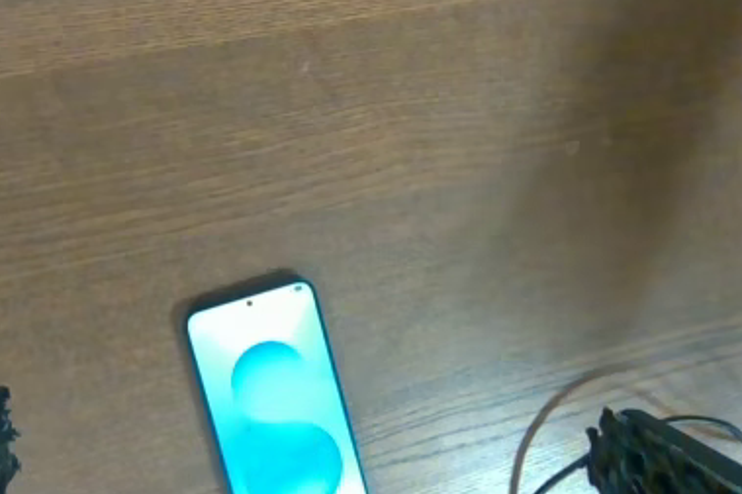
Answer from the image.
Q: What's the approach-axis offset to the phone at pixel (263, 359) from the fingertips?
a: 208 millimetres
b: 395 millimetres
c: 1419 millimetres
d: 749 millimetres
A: a
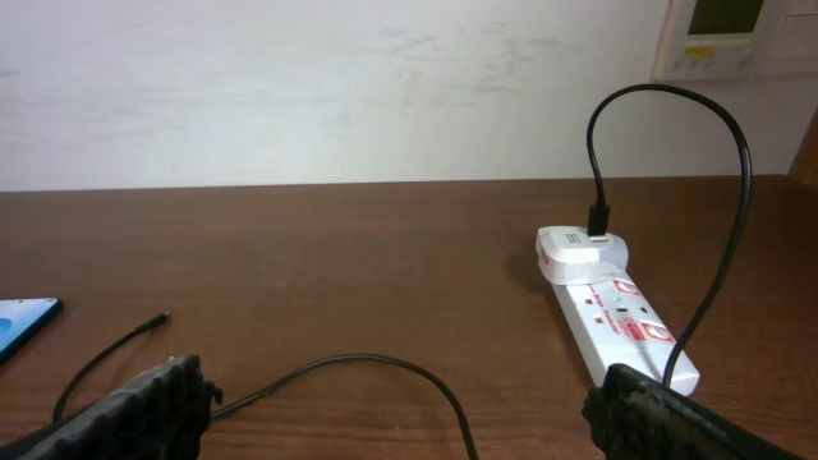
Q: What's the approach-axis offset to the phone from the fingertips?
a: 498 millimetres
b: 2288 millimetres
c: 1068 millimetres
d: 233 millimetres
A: d
